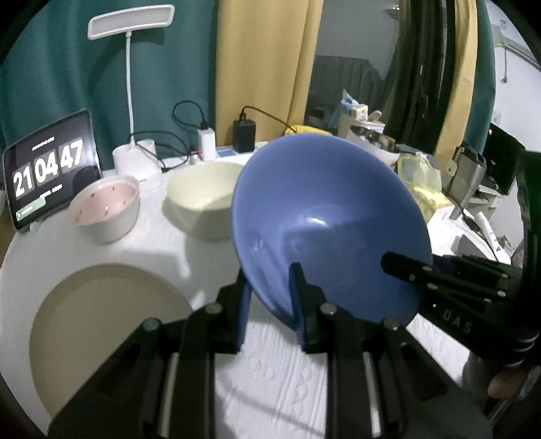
The cream bowl @ (203,199) — depth? I need it in m.
~0.303 m
Is the separation between the large blue bowl @ (325,223) and the camera under 0.1 m?
no
How far is the pink bowl @ (107,209) located from the point at (214,281)? I need it in m.
~0.226 m
i need the depth for the point at (214,281)
I need it in m.
~0.215 m
Measure how much further back the white desk lamp @ (130,101) is relative to the point at (250,184). I need it in m.
~0.140 m
